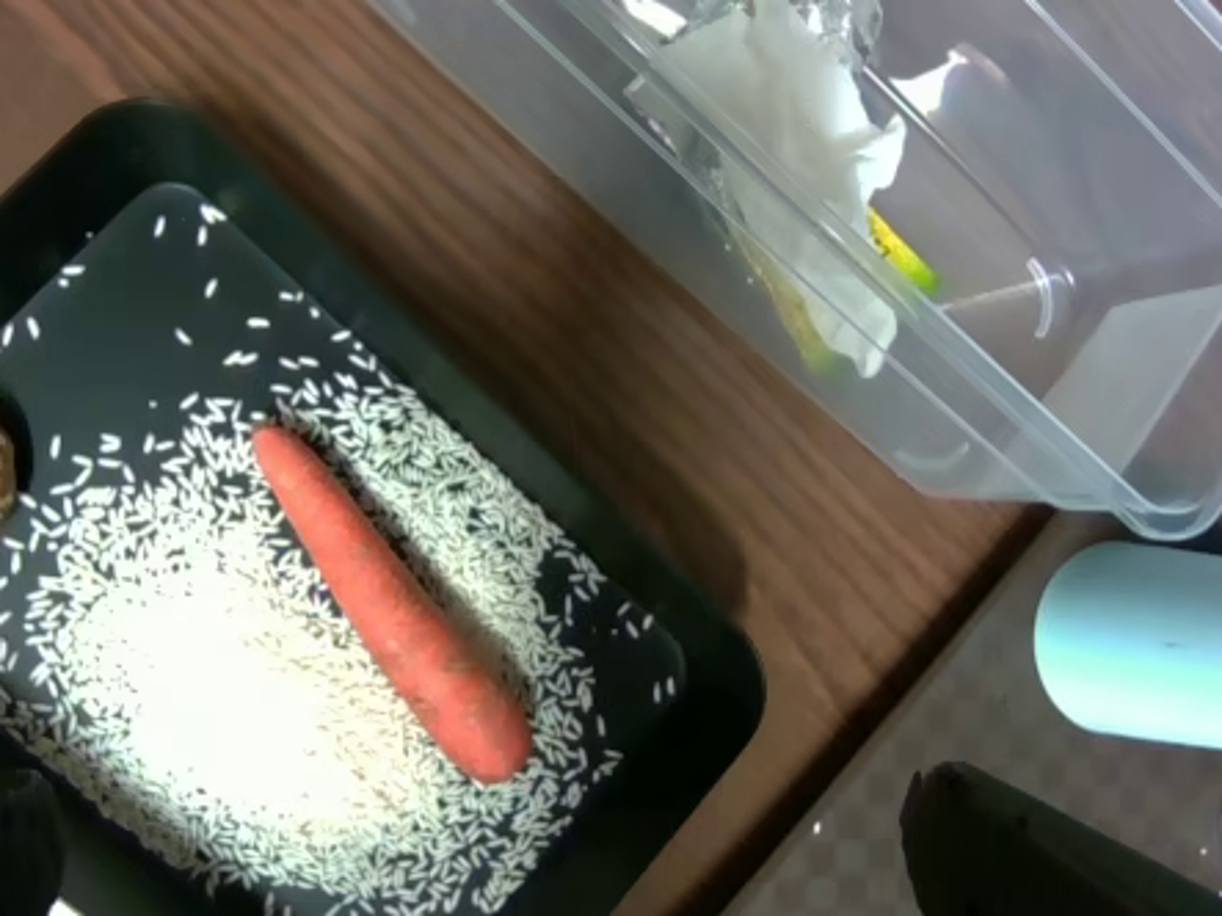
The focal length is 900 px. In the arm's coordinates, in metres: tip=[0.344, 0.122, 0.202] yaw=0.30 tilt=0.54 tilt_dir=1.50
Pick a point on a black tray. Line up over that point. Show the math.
Black tray: at (139, 147)
Spot straight below the gripper: (353, 628)
Error right in the picture: about -0.067 m
Error up in the picture: about 0.145 m
Picture right, in the arm's axes = (cos(yaw), sin(yaw)) = (cos(0.30), sin(0.30)) = (0.955, 0.296)
Picture up, in the arm's axes = (-sin(yaw), cos(yaw)) = (-0.296, 0.955)
Move = error right * picture right + error up * picture up = -0.067 * (0.955, 0.296) + 0.145 * (-0.296, 0.955) = (-0.107, 0.119) m
Goal = tip + move = (0.344, 0.122) + (-0.107, 0.119) = (0.237, 0.241) m
Distance to move = sqrt((-0.107)^2 + 0.119^2) = 0.160 m
Lined up already (within 0.02 m)? 0.160 >= 0.02, so no
